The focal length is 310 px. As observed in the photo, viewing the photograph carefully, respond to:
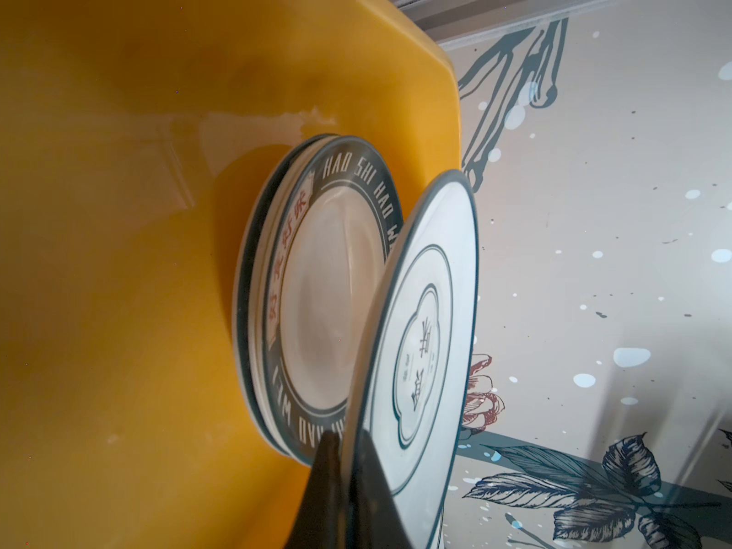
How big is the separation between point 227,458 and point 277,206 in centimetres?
11.8

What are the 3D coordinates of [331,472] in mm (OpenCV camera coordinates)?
(-9, 45, 76)

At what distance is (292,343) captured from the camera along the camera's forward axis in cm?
15.1

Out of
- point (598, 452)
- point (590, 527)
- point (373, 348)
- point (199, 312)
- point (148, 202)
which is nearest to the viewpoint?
point (373, 348)

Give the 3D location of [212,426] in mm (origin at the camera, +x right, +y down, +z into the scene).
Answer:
(-72, 66, 140)

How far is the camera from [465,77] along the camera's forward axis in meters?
0.300

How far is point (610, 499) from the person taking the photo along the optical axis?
0.514 meters

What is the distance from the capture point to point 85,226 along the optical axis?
0.293ft

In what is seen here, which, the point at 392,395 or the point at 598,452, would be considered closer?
the point at 392,395

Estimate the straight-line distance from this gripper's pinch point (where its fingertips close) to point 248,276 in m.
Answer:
0.067

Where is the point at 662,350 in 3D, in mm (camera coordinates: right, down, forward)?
(324, 78, 367)

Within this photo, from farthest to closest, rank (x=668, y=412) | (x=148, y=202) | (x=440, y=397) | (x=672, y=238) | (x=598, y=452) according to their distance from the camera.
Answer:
(x=598, y=452) > (x=668, y=412) > (x=672, y=238) > (x=440, y=397) > (x=148, y=202)

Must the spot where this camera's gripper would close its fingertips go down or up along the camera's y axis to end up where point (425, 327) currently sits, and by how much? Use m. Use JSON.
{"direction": "up", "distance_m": 0.024}

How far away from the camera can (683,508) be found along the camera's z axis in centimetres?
46.5

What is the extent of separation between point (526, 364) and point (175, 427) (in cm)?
44.2

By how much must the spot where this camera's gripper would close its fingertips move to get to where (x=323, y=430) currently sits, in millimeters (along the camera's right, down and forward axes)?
(-17, 34, 83)

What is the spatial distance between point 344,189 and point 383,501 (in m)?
0.149

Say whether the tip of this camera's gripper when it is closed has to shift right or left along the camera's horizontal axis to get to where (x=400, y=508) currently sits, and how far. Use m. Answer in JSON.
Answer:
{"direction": "right", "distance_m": 0.024}

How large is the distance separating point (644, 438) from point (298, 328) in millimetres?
513

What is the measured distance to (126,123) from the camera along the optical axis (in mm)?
94

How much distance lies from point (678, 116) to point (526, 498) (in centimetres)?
60.2

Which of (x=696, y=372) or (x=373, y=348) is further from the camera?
(x=696, y=372)

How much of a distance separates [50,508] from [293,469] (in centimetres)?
12.5

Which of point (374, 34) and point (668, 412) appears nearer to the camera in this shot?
point (374, 34)

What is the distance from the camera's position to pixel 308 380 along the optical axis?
0.550ft

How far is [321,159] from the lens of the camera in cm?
14.7

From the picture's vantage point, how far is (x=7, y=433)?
0.261 ft
